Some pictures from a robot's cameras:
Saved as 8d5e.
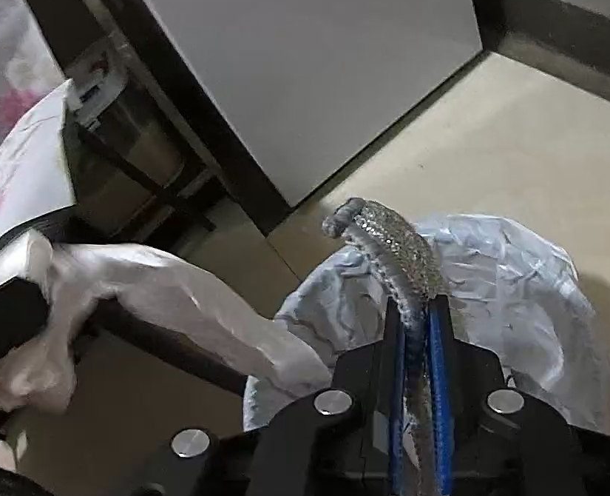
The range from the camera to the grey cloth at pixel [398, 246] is 11 cm.
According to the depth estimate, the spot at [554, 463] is 6 cm from the camera.
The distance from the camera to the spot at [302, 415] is 8 cm.
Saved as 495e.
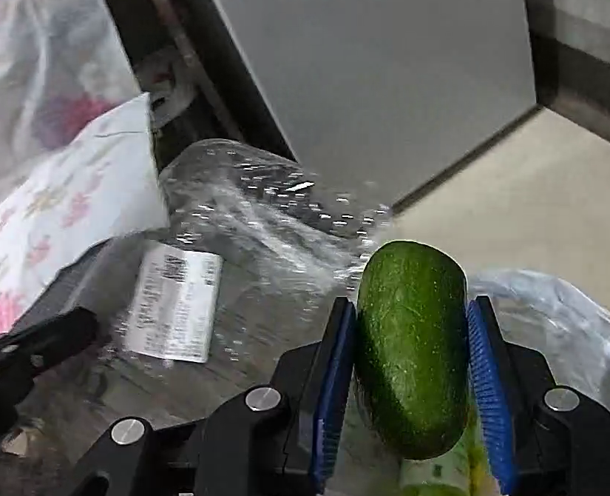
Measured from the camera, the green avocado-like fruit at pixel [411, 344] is 11 cm away.
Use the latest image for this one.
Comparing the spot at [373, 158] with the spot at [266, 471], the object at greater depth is the spot at [373, 158].
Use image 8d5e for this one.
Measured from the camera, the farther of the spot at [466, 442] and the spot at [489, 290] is the spot at [489, 290].
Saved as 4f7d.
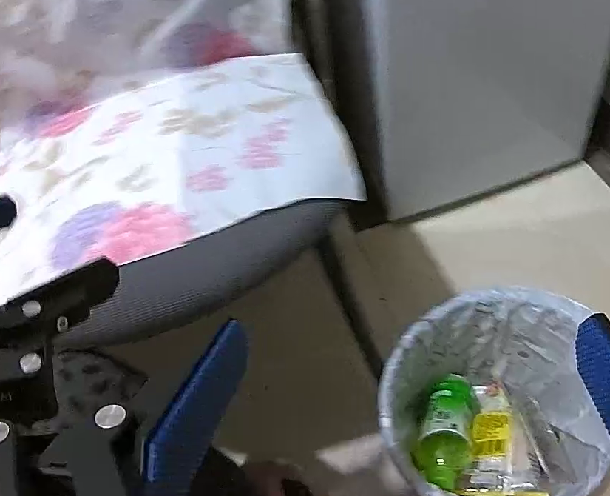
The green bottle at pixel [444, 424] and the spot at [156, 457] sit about 48 cm from each other.
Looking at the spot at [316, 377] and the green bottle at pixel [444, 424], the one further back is the spot at [316, 377].
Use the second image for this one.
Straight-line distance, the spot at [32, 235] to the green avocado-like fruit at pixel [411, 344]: 39 cm.
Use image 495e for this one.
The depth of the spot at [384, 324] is 11 cm.
